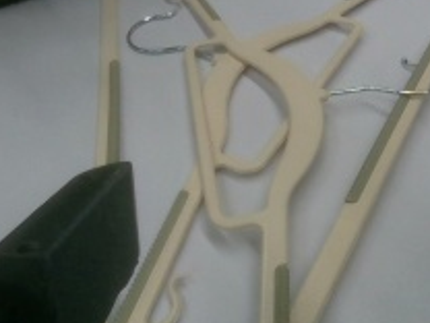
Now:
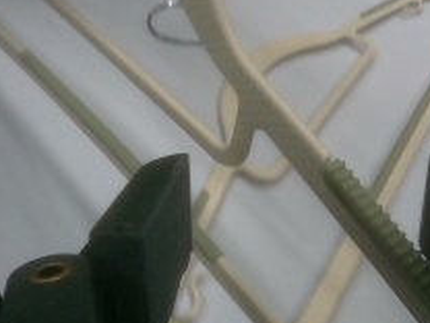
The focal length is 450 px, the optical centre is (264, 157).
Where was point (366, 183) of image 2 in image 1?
[363, 159]
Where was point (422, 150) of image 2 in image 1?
[424, 118]
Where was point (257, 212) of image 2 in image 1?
[243, 204]
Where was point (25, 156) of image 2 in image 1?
[5, 180]
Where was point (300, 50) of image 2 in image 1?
[283, 40]
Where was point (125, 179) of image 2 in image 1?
hidden
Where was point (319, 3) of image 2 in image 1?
out of view
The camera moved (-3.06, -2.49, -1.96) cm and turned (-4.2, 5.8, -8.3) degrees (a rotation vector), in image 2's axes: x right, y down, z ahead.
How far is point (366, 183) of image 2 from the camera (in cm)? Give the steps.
Match in image 1: (363, 159)
Lens distortion: small
Without the rotation = (363, 159) rotated by (4.2, -5.8, 8.3) degrees = (317, 137)
Parallax in x = 317 - 366 = -49 px
Pixels from centre = 317 - 264 = 53 px
Depth = (focal length * move right - pixels from centre * move ahead) / parallax = (450 * (-3.06) - 53 * (-1.96)) / (-49) = (-1377 - (-103.88)) / (-49) = -1273.12 / (-49) = 26.0 cm
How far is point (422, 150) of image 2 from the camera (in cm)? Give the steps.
Match in image 1: (424, 118)
Lens distortion: small
Without the rotation = (424, 118) rotated by (4.2, -5.8, 8.3) degrees = (382, 106)
Parallax in y = 106 - 150 = -44 px
Pixels from centre = 106 - 157 = -51 px
Depth = (focal length * move down - pixels from centre * move ahead) / parallax = (450 * (-2.49) - (-51) * (-1.96)) / (-44) = (-1120.5 - 99.96) / (-44) = -1220.46 / (-44) = 27.7 cm
